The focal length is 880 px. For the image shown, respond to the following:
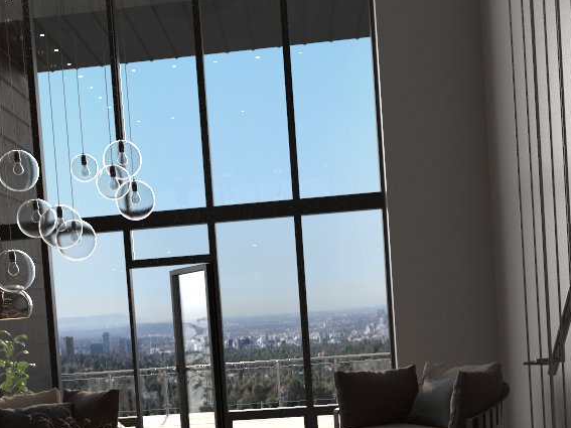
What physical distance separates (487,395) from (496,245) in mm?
2270

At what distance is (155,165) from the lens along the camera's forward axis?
9025 millimetres

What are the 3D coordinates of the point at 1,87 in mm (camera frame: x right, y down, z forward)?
(-2908, -1293, 9158)

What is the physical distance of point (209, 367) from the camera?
29.2 ft

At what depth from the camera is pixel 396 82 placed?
28.8 feet

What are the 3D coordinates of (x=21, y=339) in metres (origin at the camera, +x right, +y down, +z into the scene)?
(-2.72, 1.27, 8.85)

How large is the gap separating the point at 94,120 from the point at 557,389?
17.0 feet

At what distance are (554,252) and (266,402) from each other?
3.40 m

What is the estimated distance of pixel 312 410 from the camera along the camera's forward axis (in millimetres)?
8594

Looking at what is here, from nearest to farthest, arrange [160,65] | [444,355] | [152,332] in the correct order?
1. [444,355]
2. [160,65]
3. [152,332]

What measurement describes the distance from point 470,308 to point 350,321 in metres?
1.15

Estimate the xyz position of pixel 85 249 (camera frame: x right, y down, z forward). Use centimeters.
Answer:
(-115, 20, 504)

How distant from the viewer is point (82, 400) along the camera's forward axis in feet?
23.2

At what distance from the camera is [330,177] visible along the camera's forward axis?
8967mm

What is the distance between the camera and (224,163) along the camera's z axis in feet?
29.5

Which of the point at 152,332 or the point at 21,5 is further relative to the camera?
the point at 152,332

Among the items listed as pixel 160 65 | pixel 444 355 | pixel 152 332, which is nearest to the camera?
pixel 444 355

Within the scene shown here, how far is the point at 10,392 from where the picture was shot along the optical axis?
346 inches

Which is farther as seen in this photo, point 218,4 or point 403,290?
point 218,4

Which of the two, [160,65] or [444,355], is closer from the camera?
[444,355]

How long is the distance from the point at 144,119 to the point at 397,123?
2.50 metres

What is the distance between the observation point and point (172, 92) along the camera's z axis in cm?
910

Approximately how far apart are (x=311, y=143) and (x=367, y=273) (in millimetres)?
1394
